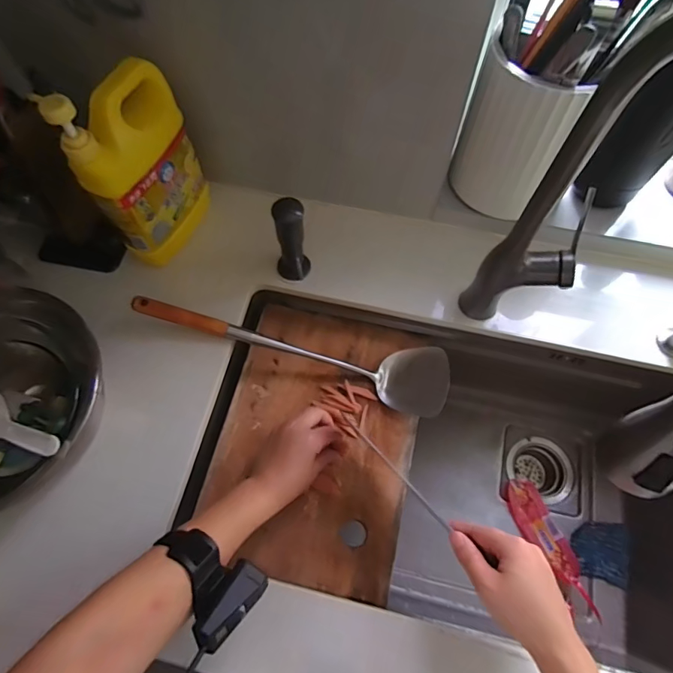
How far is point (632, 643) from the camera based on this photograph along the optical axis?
1.998 ft

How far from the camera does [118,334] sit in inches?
23.03

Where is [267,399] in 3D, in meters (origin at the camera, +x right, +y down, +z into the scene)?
(-0.094, 0.086, 0.605)

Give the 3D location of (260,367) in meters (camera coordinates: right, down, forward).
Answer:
(-0.107, 0.044, 0.624)

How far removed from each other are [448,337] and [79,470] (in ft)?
1.668

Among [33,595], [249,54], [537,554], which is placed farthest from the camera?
[249,54]

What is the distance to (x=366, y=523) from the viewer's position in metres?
0.542

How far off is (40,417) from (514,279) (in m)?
0.526

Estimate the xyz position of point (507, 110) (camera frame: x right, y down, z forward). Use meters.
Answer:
(0.188, -0.249, 0.491)

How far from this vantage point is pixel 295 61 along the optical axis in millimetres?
602

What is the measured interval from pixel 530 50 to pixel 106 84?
1.466 ft

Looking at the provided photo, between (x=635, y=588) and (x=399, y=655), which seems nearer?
(x=399, y=655)

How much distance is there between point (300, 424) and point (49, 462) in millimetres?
249

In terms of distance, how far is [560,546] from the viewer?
666 millimetres

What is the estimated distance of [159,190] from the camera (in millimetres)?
545

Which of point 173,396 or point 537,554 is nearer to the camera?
point 537,554

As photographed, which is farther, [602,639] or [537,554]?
[602,639]

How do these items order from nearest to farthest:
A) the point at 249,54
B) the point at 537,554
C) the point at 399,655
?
the point at 537,554
the point at 399,655
the point at 249,54

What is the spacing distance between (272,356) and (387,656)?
14.72 inches

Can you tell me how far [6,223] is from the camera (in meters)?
0.487

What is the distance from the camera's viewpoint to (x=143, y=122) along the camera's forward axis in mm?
493

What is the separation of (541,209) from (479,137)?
0.177 meters

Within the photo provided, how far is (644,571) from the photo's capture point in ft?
2.003
